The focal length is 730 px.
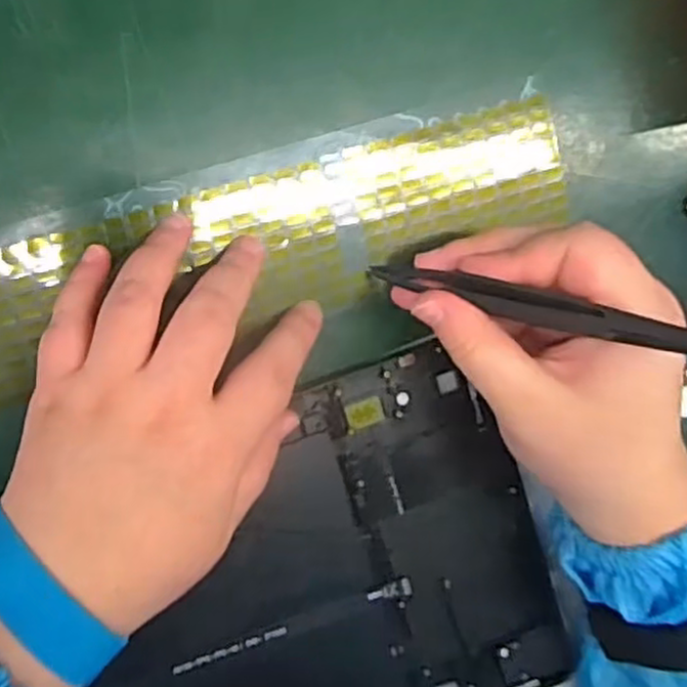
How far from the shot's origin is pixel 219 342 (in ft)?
0.805

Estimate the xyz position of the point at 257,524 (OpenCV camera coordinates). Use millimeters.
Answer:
(-37, 72, 305)

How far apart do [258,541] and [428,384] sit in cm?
9.3

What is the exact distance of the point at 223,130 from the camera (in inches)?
10.95

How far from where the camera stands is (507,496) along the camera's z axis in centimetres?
33.3

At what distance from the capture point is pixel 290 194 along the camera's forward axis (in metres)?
0.287

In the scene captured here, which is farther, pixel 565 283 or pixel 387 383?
pixel 387 383

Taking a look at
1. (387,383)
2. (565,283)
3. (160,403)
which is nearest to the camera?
(160,403)

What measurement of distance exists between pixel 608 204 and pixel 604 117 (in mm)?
36

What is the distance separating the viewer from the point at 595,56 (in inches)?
12.85

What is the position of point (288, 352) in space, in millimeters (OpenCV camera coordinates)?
(-22, 3, 272)

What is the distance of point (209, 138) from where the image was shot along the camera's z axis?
0.276m

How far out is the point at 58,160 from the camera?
0.843 feet

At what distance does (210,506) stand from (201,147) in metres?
0.134

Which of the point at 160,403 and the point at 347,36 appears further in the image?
the point at 347,36

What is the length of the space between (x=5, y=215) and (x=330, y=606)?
0.669 feet

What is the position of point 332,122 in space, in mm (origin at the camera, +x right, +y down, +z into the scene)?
(-6, -88, 289)

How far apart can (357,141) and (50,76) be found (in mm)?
123

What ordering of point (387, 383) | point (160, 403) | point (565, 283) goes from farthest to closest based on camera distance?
point (387, 383) > point (565, 283) > point (160, 403)

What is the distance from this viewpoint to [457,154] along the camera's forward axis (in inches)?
12.13

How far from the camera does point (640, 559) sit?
0.953 ft

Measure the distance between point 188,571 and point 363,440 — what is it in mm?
94
